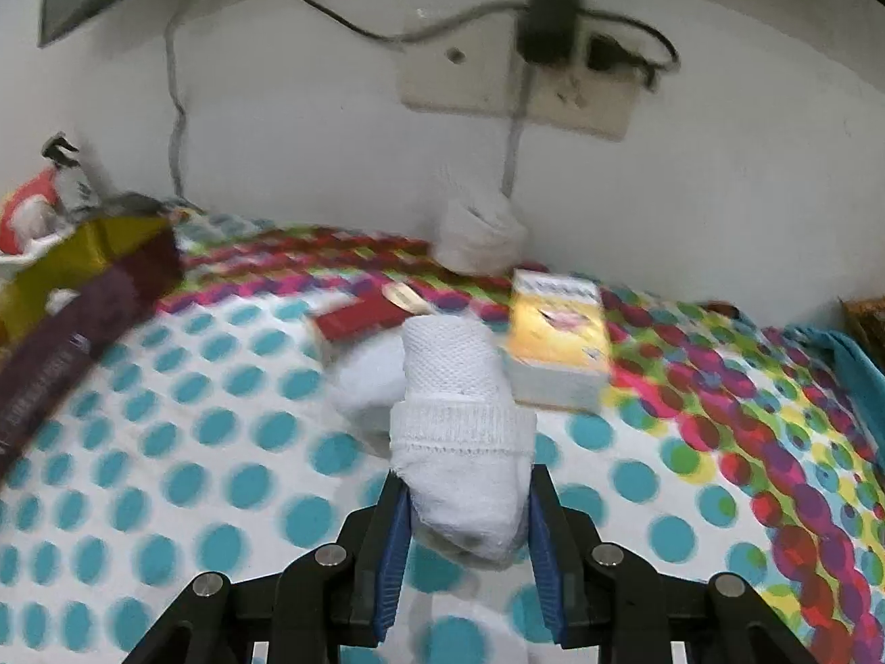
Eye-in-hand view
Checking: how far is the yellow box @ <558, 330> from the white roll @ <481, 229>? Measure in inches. about 4.1in
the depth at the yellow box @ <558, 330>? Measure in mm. about 211mm
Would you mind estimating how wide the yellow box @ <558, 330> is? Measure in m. about 0.055m
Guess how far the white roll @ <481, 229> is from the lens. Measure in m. about 0.274m
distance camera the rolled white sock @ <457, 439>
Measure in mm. about 108mm
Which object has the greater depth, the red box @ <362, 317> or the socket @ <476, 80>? the socket
